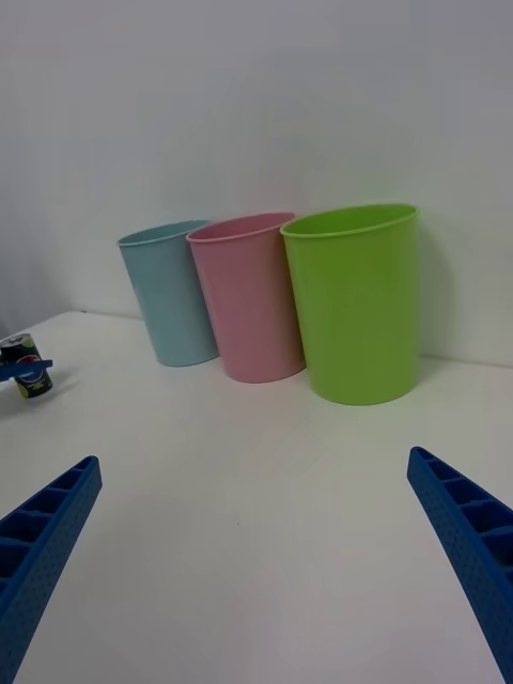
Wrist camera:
For this image, determine the depth of the blue bin at pixel (172,295). (in centimetres) Digits only. 66.1
What's the camera's distance to the far-off can at pixel (35,387)? (in centimetres) Digits only. 72.7
how about pixel (454,499), is it farther than 9 cm from the camera yes
Pixel (258,187) and pixel (22,632): which is further from the camera? pixel (258,187)
